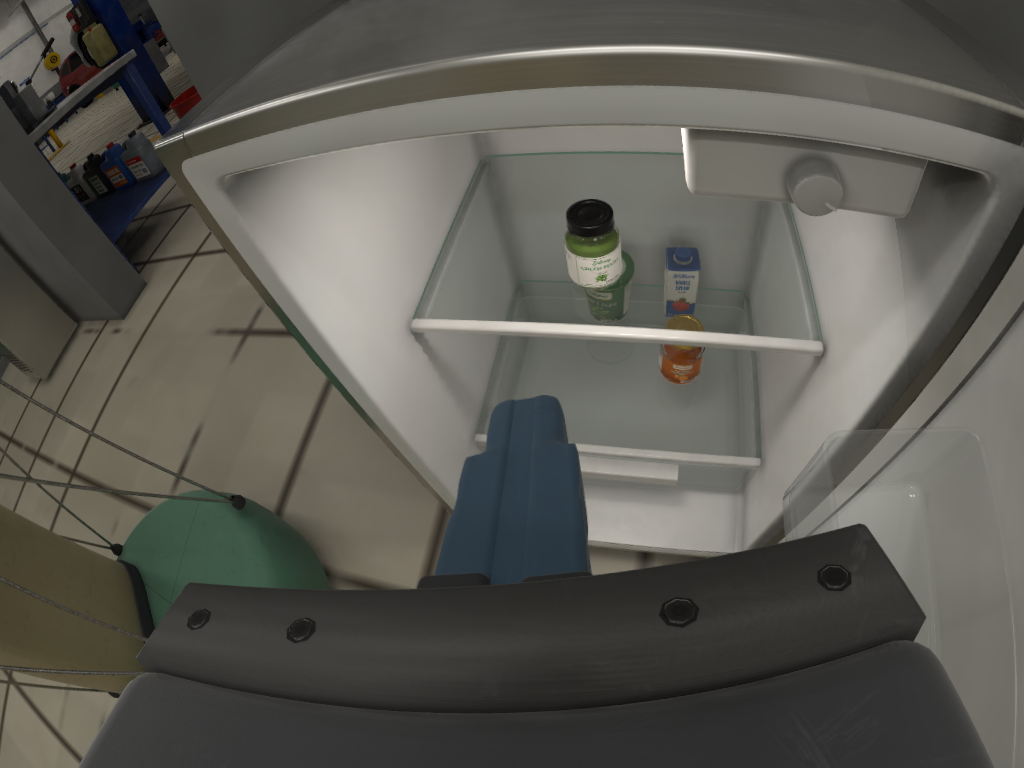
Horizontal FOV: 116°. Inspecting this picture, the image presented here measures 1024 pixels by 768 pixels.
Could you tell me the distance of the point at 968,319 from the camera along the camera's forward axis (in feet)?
0.766

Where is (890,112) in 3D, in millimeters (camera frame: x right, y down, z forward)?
(167, -120, 155)

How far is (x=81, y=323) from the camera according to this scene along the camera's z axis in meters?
1.792

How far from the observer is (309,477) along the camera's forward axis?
1092mm

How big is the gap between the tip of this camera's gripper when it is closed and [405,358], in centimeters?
44.4

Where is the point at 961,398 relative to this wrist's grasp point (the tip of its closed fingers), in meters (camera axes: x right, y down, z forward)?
(0.239, -0.005, 0.045)

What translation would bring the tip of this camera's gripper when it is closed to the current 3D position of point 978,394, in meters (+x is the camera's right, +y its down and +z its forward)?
(0.235, -0.007, 0.029)

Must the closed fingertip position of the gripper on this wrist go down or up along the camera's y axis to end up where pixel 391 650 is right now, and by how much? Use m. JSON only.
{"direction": "down", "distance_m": 0.021}

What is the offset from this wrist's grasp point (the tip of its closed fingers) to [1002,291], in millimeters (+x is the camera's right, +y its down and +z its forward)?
(227, -57, 3)

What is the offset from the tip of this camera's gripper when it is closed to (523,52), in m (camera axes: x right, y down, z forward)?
(-0.001, -0.156, 0.034)

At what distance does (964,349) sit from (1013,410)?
51 millimetres

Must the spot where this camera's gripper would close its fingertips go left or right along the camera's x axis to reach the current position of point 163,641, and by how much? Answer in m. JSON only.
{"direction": "left", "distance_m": 0.061}

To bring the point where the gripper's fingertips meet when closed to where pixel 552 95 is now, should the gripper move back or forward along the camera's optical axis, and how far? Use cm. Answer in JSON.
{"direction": "forward", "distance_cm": 4.8}

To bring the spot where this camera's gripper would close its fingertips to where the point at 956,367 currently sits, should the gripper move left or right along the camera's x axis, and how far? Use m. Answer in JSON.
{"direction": "right", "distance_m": 0.237}

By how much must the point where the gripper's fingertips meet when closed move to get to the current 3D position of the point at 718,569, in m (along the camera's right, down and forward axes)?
(0.021, 0.011, -0.094)

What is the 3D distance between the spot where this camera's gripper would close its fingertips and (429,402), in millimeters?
508

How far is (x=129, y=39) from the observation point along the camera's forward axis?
297.2cm

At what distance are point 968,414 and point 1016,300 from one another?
7.2cm

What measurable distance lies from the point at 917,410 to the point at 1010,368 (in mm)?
94

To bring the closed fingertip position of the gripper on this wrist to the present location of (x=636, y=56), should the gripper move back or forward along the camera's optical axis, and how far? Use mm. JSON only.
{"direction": "forward", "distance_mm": 23}
